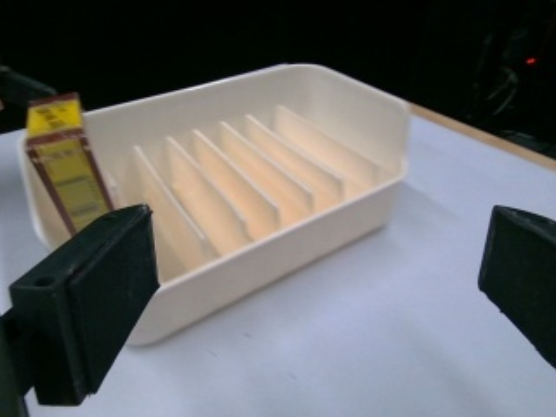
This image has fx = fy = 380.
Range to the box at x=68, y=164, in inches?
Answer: That's 6.4 inches.
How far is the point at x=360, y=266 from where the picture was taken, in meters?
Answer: About 0.265 meters from the camera.
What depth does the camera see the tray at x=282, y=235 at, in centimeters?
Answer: Roughly 21.7 centimeters from the viewpoint.
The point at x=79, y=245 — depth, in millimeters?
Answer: Somewhere near 74 millimeters.
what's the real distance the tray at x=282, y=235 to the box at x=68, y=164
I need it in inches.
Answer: Roughly 4.4 inches.
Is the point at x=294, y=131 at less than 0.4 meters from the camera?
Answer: Yes
